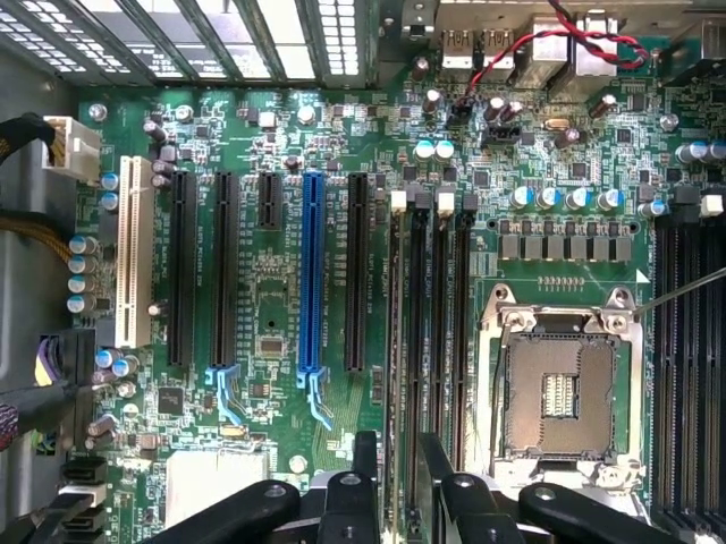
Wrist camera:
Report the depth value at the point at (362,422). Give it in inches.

8.3 in.

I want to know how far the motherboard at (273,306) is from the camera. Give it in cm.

I'd say 21.2 cm.

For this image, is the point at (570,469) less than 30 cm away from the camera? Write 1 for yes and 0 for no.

1

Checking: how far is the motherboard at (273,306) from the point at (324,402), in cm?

I'd say 5.2 cm.

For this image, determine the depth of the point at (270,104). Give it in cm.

Depth: 21.3 cm.

